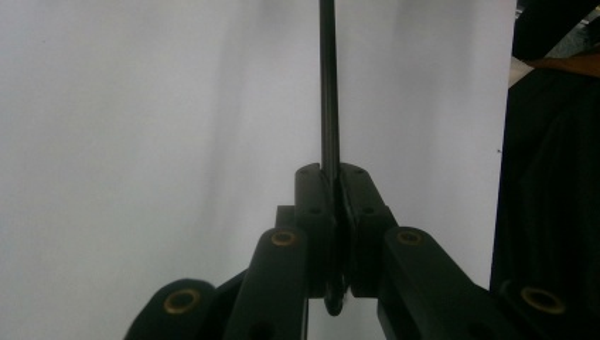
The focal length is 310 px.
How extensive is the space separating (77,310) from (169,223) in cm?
5.2

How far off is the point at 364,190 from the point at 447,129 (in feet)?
0.40

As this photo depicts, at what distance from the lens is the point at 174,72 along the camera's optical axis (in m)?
0.17

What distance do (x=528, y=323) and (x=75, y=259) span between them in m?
0.17

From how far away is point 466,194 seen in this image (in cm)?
17.6

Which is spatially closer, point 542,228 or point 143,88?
point 143,88

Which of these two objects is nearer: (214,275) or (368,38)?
(214,275)

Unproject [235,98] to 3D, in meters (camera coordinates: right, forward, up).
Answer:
(-0.037, 0.173, 0.041)

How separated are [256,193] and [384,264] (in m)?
0.10

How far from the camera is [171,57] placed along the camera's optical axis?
17.5 cm

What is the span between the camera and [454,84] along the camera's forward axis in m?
0.20

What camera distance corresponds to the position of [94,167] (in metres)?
0.15

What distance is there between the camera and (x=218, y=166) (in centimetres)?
16.1

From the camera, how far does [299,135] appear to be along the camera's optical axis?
172mm

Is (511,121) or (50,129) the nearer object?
(50,129)

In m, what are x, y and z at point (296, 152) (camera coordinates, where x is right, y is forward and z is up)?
(-0.002, 0.169, 0.010)

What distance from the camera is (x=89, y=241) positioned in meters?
0.14

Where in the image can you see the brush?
(329, 85)
